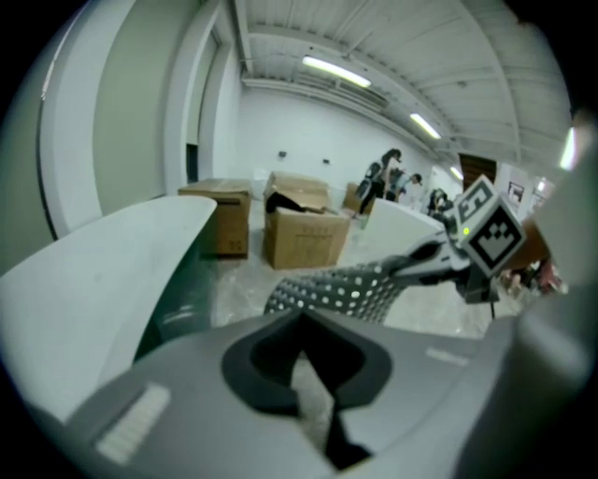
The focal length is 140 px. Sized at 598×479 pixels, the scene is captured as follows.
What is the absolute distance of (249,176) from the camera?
292.9 centimetres

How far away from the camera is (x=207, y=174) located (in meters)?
1.615

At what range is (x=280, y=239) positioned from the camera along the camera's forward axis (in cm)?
91.2

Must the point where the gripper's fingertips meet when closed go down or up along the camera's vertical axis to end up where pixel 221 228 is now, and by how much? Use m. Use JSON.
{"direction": "up", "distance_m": 0.126}

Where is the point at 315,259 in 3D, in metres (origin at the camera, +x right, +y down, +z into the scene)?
(0.117, 0.157, 1.078)

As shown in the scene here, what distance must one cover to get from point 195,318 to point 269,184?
1179 millimetres

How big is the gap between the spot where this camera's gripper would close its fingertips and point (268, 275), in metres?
0.905

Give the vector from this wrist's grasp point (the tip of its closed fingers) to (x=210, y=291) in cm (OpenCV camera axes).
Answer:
(-39.4, 17.1, 41.8)

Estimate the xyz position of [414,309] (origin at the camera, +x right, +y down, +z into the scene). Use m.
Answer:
(0.864, 0.530, 0.831)

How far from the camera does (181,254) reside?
0.668ft

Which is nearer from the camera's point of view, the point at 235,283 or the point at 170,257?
the point at 170,257

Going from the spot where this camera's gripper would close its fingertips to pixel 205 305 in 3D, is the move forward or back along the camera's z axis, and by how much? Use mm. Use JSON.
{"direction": "forward", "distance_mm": 281}

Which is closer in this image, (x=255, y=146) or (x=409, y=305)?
(x=409, y=305)

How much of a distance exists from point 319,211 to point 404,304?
0.958 meters

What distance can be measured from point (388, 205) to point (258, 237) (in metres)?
1.559

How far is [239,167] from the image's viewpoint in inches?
110.01

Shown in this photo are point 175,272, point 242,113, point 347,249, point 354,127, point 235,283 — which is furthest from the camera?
point 354,127

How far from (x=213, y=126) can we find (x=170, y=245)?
1670 mm

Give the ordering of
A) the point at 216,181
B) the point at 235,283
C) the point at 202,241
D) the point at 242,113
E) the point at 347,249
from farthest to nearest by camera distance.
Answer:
the point at 242,113 → the point at 347,249 → the point at 216,181 → the point at 235,283 → the point at 202,241

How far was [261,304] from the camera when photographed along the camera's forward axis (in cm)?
74.4

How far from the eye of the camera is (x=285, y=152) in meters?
2.862

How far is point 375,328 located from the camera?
0.220 ft

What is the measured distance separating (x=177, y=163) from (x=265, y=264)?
114.9 cm

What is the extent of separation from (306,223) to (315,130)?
302.3 cm

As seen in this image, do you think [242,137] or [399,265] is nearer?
[399,265]

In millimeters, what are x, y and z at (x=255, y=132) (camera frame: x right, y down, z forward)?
(-959, -2297, 2521)

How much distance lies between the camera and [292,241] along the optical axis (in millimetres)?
944
